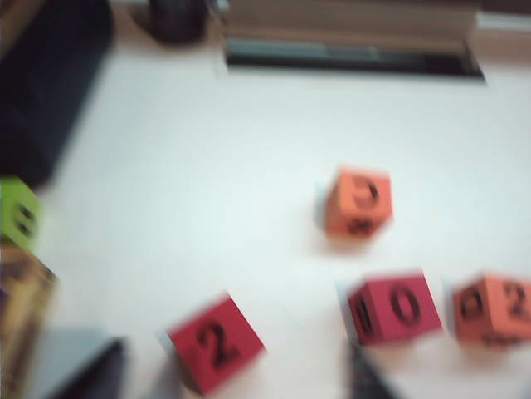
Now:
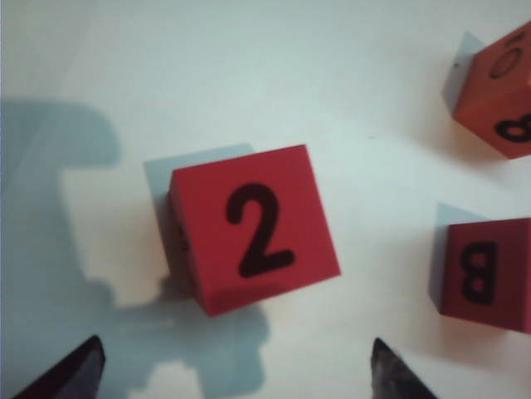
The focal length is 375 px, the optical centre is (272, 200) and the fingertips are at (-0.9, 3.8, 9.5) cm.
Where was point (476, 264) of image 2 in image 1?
[361, 311]
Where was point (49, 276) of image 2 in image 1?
out of view
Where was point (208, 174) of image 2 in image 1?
[183, 326]
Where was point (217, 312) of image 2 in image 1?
[208, 393]
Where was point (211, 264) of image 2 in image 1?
[198, 370]
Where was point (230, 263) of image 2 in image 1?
[207, 366]
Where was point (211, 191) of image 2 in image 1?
[187, 334]
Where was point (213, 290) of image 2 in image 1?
[203, 383]
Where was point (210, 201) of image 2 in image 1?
[188, 339]
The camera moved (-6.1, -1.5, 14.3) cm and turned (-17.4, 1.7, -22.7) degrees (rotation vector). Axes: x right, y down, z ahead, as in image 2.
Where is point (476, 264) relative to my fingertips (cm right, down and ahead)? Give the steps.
Match in image 1: (361, 311)
Lens distortion: small
Without the rotation = (361, 311) rotated by (17.4, -1.7, 22.7) degrees = (320, 218)
Shift in x = 320 - 476 = -156 px
Pixels from centre = 320 - 272 = 48 px
Depth = (focal length * move right - pixels from centre * move ahead) / shift = (375 * (-6.1) - 48 * 14.3) / (-156) = (-2287.5 - 686.4) / (-156) = -2973.9 / (-156) = 19.1 cm
Right of the camera = (x - centre x) * depth / focal length = (476 - 272) * 19.1 / 375 = 10.4 cm
Down from the camera = (y - centre y) * depth / focal length = (264 - 200) * 19.1 / 375 = 3.3 cm
From the fingertips = (right, down, depth) - fingertips = (10.4, 3.3, 19.1) - (-0.9, 3.8, 9.5) = (11.3, -0.5, 9.6) cm
Would the fingertips close on that exact spot? no
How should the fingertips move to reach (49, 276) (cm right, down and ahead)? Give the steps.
Match in image 1: out of view, so can't triangulate
Estimated depth: about 15.4 cm
Right of the camera = (x - centre x) * depth / focal length = (49 - 272) * 15.4 / 375 = -9.2 cm
Down from the camera = (y - centre y) * depth / focal length = (276 - 200) * 15.4 / 375 = 3.1 cm
From the fingertips = (right, down, depth) - fingertips = (-9.2, 3.1, 15.4) - (-0.9, 3.8, 9.5) = (-8.3, -0.7, 5.9) cm
Would the fingertips close on that exact spot? no
